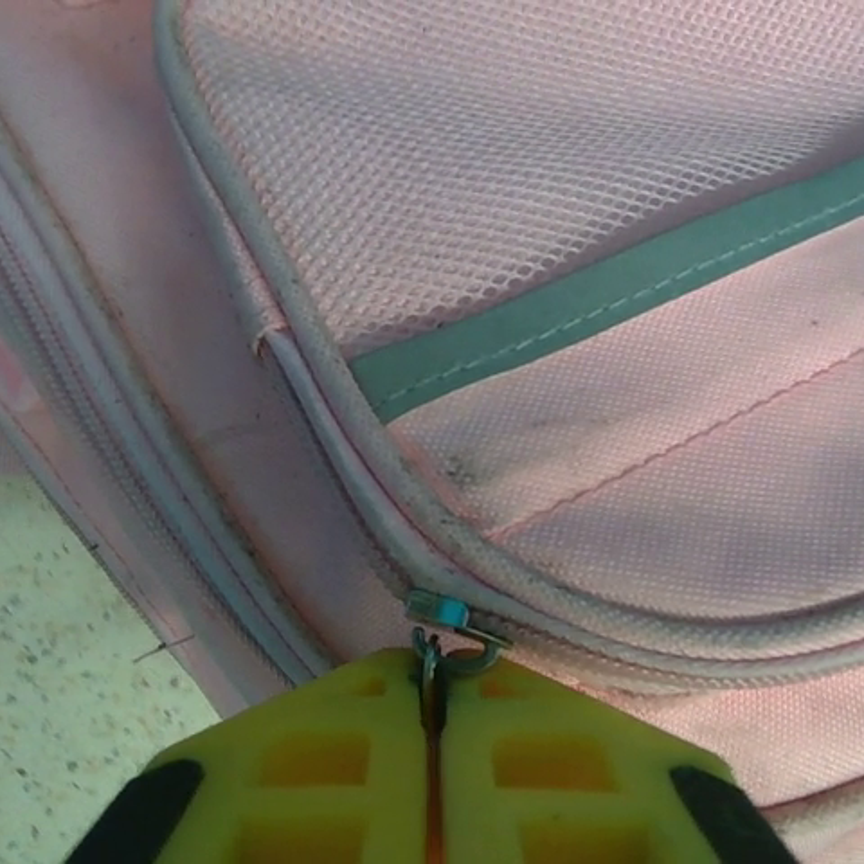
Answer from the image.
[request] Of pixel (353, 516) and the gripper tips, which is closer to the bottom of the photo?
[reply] The gripper tips
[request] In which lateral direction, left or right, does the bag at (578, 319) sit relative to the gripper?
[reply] Right
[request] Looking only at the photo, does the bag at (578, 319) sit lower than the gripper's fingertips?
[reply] No
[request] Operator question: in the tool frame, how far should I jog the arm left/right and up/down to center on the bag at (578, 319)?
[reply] 1.8 centimetres to the right, then 4.4 centimetres up
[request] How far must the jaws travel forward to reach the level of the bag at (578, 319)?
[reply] Around 2.1 centimetres
